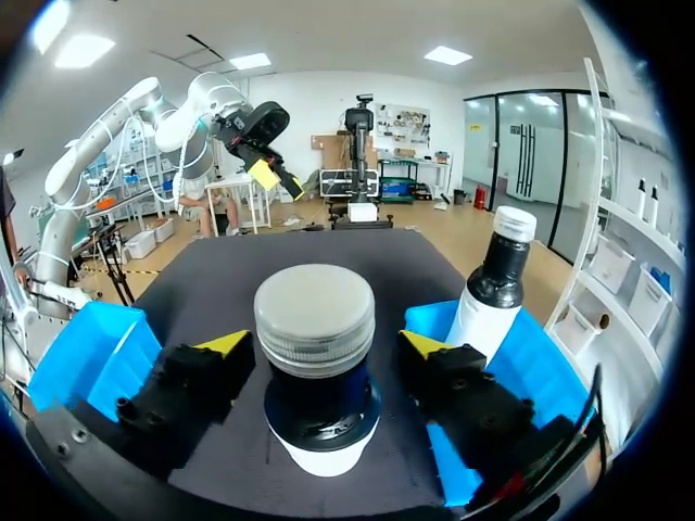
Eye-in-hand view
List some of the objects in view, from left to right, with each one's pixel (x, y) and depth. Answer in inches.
white storage bin: [142, 243]; 80.6 in
white storage bin: [165, 230]; 98.8 in
black and white bottle: [316, 323]; 2.2 in
cardboard box: [336, 154]; 148.9 in
white pegboard: [395, 126]; 150.4 in
red fire extinguisher: [480, 199]; 141.6 in
black and white bottle: [491, 300]; 6.3 in

